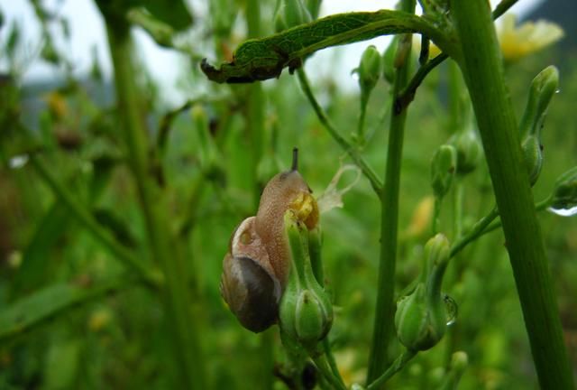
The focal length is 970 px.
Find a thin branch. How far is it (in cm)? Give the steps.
Location: (338, 136)
Edges: (297, 70), (380, 195)
Size in the image = √((380 − 297)² + (195 − 70)²) = 150 px
True size ≈ 1.5 cm
Distance from the camera = focal length × true size ÷ size in the image = 970 × 1.5 ÷ 150 = 9.7 cm
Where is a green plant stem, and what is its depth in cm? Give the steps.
Location: (94, 224)
Edges: (30, 160), (157, 286)
Size in the image = √((157 − 30)² + (286 − 160)²) = 179 px
True size ≈ 2.9 cm
Distance from the camera = focal length × true size ÷ size in the image = 970 × 2.9 ÷ 179 = 15.7 cm
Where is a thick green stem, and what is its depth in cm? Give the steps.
Location: (154, 213)
Edges: (100, 4), (195, 386)
Size in the image = √((195 − 100)² + (386 − 4)²) = 394 px
True size ≈ 6.4 cm
Distance from the camera = focal length × true size ÷ size in the image = 970 × 6.4 ÷ 394 = 15.8 cm
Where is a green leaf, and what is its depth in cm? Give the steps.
Location: (314, 41)
Edges: (202, 69), (427, 21)
Size in the image = √((427 − 202)² + (69 − 21)²) = 230 px
True size ≈ 2.0 cm
Distance from the camera = focal length × true size ÷ size in the image = 970 × 2.0 ÷ 230 = 8.4 cm
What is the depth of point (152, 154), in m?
0.157
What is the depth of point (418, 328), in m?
0.082
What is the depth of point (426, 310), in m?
0.083
